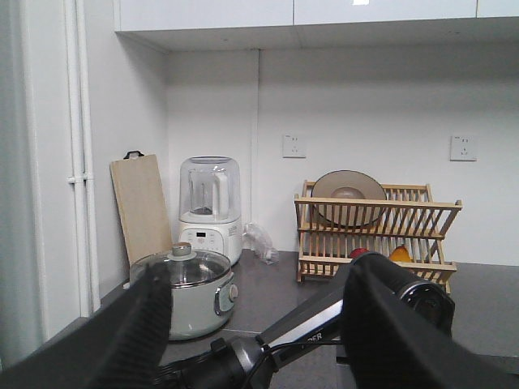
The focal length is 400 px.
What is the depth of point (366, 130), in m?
1.385
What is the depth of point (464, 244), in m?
1.377
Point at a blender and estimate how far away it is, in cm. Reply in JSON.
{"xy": [209, 198], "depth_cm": 131.9}
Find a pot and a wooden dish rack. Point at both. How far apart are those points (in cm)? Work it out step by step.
Pot: at (190, 292), depth ≈ 86.5 cm
Wooden dish rack: at (377, 231), depth ≈ 122.3 cm
Offset in the image plane ≈ 51.5 cm
Depth offset = 122.3 − 86.5 = 35.8 cm
Total distance = √(offset in the image plane² + depth offset²) = √(51.5² + 35.8²) = 62.7 cm
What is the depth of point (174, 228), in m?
1.479
